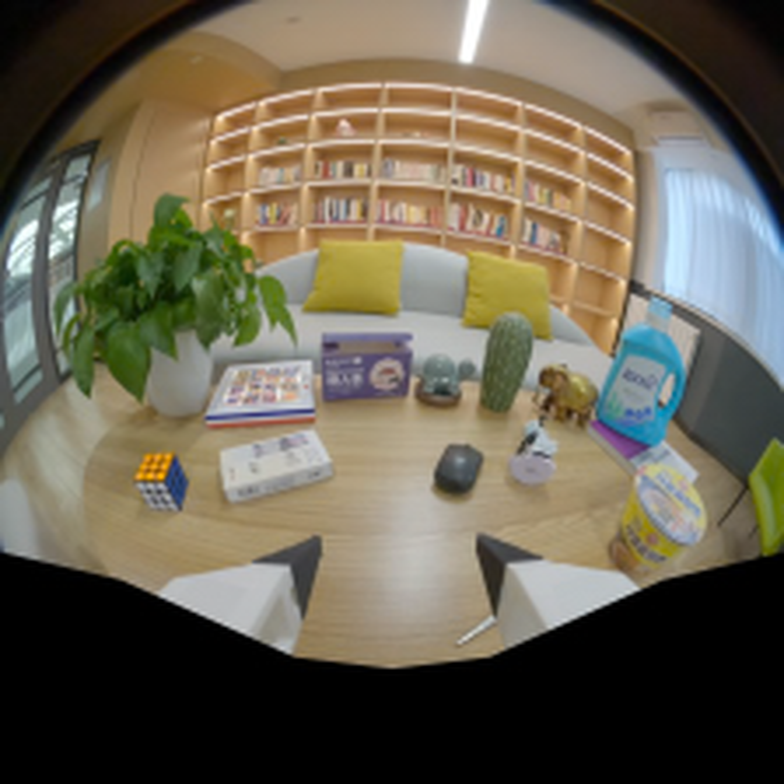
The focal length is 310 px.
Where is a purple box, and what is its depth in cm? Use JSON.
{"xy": [365, 369], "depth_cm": 53.6}
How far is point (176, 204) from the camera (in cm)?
28.3
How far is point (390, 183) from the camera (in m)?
1.91
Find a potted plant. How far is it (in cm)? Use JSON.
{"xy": [166, 306], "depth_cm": 31.9}
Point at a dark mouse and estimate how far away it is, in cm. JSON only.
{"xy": [460, 467], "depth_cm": 37.6}
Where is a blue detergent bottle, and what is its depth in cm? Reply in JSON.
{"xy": [642, 376], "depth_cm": 41.2}
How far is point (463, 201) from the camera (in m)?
2.13
